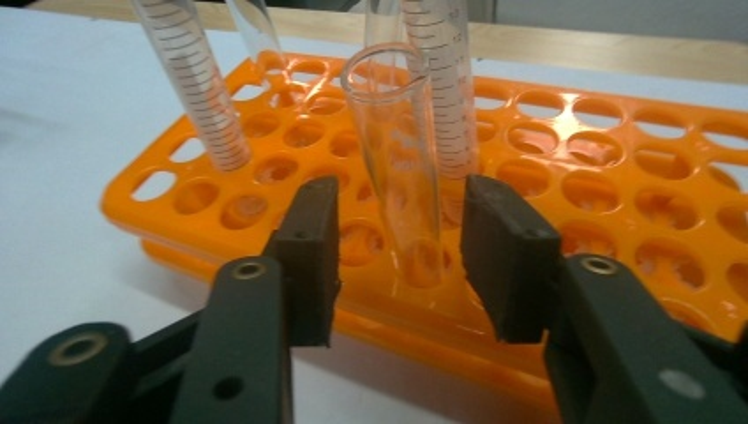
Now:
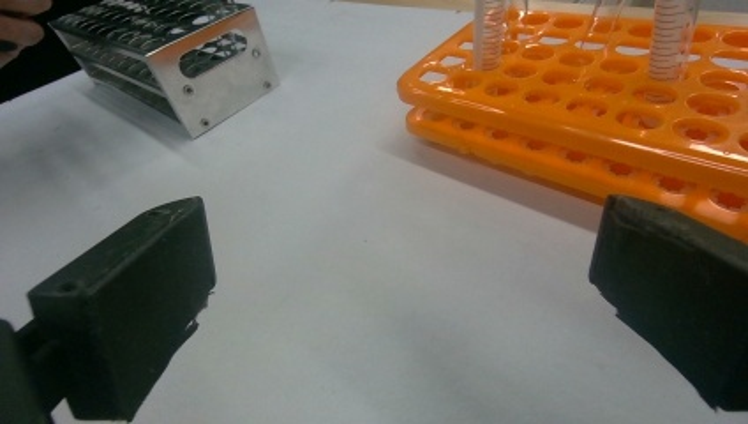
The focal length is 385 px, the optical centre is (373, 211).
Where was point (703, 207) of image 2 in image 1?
[524, 375]
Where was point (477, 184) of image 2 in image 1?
hidden
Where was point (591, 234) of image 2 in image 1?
[402, 405]
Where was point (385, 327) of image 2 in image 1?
out of view
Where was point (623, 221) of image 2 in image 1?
on the gripper
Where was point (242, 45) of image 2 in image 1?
out of view
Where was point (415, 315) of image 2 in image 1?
out of view
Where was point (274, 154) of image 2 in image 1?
out of view
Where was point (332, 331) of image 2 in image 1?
out of view
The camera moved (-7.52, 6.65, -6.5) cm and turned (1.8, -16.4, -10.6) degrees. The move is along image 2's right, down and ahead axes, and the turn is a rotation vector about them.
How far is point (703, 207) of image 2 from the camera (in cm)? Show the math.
Same point in image 1: (524, 375)
Lens distortion: small
Without the rotation = (524, 375) rotated by (-1.8, 16.4, 10.6) degrees = (632, 459)
Shift in y = 459 - 207 = 252 px
Pixels from centre = 459 - 211 = 248 px
Depth = (focal length * move down - pixels from centre * move ahead) / shift = (385 * 6.65 - 248 * (-6.5)) / 252 = (2560.25 - (-1612)) / 252 = 4172.25 / 252 = 16.6 cm
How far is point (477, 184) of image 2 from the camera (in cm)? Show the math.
Same point in image 1: hidden, so can't triangulate
Depth ~ 23.2 cm
